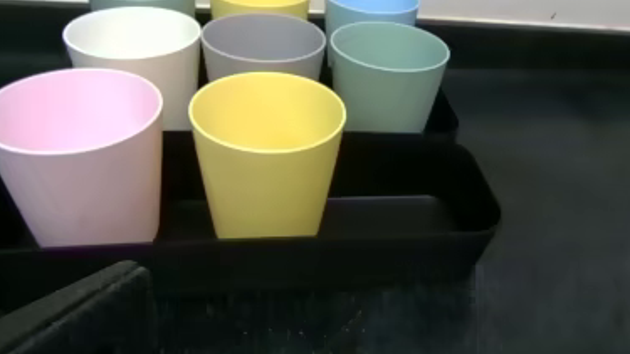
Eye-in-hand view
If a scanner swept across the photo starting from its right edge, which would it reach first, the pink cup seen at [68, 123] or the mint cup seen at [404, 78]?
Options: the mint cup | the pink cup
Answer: the mint cup
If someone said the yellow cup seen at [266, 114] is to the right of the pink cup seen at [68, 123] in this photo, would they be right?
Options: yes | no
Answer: yes
